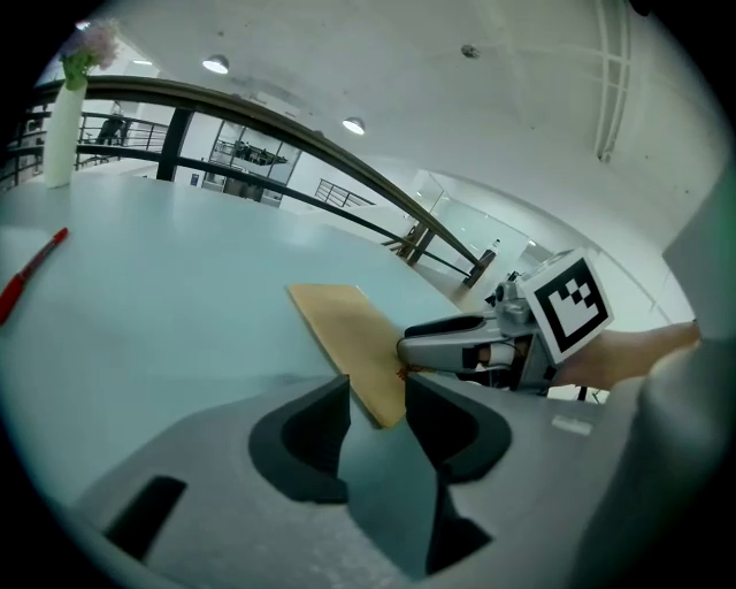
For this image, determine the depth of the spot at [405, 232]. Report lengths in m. 3.053 m
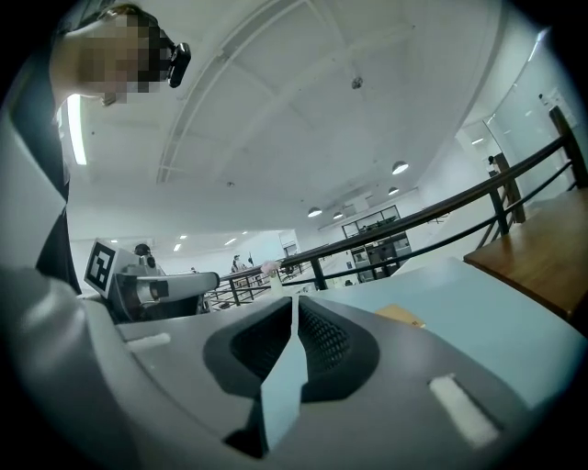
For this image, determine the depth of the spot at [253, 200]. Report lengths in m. 4.314 m
